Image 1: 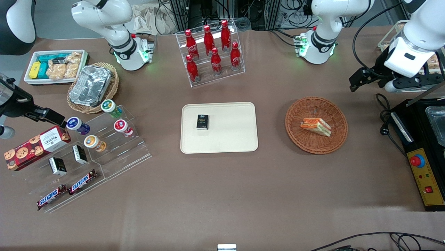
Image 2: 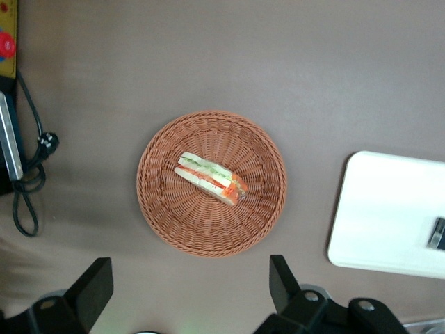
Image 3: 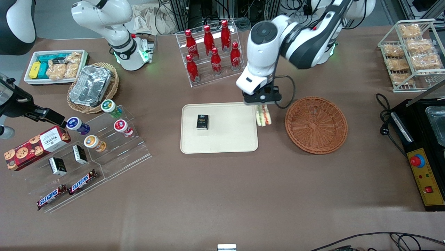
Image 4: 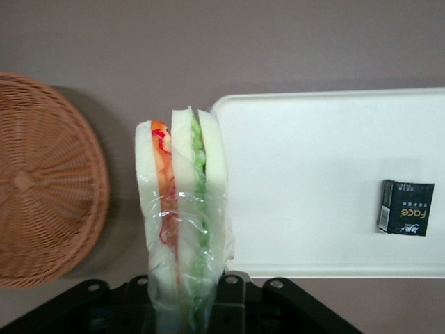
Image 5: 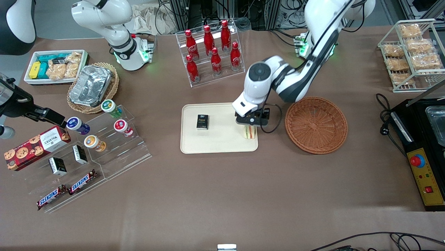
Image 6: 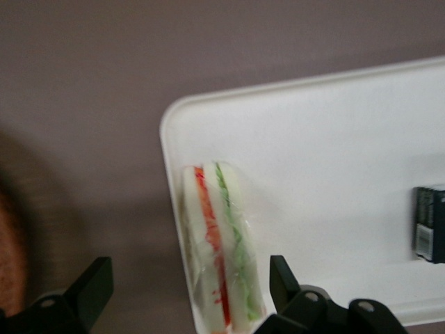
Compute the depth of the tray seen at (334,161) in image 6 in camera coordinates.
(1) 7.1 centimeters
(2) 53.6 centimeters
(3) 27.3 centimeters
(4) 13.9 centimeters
3

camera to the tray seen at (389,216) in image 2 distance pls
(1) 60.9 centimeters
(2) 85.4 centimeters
1

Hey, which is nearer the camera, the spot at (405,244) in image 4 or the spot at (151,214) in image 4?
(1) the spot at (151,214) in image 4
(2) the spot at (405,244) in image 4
1

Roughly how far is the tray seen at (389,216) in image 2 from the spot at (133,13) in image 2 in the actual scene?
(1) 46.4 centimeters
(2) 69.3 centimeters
2

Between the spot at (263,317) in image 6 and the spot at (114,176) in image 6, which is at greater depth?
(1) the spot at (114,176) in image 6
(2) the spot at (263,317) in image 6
1

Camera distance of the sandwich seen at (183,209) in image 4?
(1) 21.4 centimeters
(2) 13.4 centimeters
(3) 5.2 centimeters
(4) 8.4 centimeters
2

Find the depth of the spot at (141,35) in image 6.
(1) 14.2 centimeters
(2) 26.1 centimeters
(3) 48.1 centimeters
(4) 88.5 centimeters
2

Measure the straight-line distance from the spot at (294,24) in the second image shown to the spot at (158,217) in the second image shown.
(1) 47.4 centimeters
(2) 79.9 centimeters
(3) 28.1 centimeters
1

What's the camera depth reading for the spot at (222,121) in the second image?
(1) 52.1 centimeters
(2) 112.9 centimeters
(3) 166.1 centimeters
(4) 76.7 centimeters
1

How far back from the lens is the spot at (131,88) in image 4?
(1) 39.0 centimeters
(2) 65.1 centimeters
1

